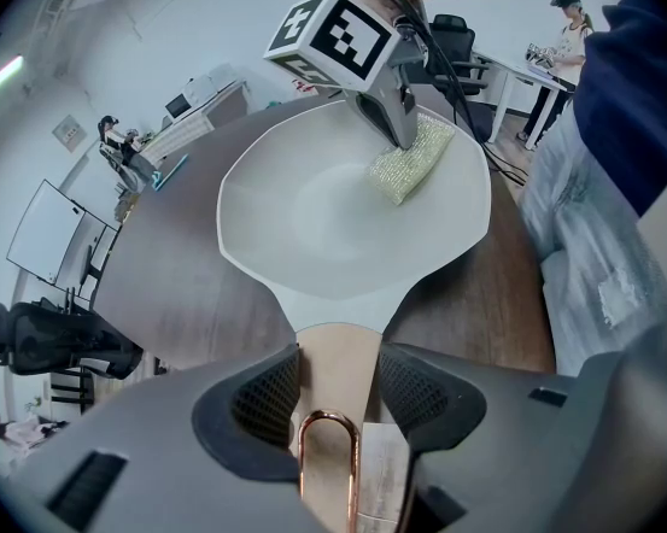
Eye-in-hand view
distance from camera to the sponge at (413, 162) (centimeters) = 21
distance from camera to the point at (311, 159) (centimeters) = 28
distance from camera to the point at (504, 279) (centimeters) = 18
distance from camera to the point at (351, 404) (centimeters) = 9
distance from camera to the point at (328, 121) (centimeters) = 26
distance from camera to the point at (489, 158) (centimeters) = 25
